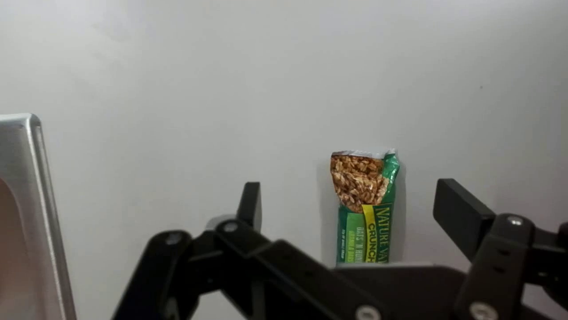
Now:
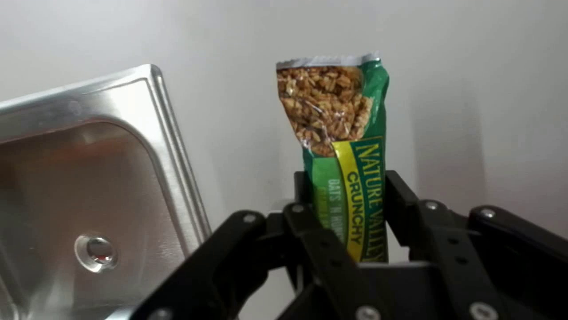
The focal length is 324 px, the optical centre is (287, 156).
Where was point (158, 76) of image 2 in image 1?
[36, 126]
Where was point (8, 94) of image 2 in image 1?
out of view
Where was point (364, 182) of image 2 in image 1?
moved
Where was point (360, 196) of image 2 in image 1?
moved
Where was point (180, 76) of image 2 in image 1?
[59, 129]
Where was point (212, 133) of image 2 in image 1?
[86, 189]
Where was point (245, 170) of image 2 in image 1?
[116, 229]
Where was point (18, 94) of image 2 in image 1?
out of view
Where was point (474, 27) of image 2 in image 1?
[333, 130]
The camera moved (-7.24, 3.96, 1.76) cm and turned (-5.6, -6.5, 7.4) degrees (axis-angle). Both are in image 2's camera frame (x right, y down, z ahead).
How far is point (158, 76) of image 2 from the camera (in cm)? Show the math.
Match in image 1: (36, 126)
Lens distortion: small
With the camera's turn undone = (36, 126) rotated by (5.6, 6.5, -7.4) degrees = (85, 126)
Shift in x = 85 - 158 = -73 px
Pixels from centre = 85 - 287 = -202 px
Depth = (focal length · move right - pixels from centre · move ahead) / shift = (324 · (-7.24) - (-202) · 1.76) / (-73) = (-2345.76 - (-355.52)) / (-73) = -1990.24 / (-73) = 27.3 cm
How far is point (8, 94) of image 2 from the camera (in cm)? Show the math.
Match in image 1: out of view, so can't triangulate
Estimated depth ≈ 29.9 cm
